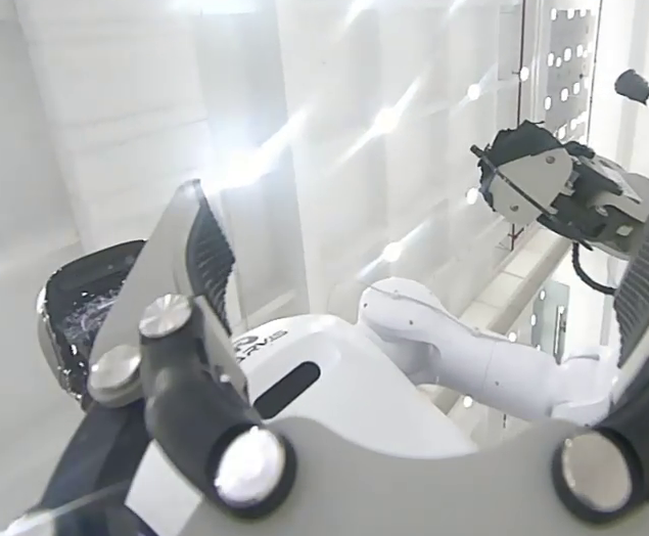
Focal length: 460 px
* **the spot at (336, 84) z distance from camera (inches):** 182.4
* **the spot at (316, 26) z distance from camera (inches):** 164.8
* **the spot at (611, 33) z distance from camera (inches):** 222.4
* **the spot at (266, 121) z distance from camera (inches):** 171.6
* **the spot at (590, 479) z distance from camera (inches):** 2.5
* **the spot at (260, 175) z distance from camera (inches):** 182.9
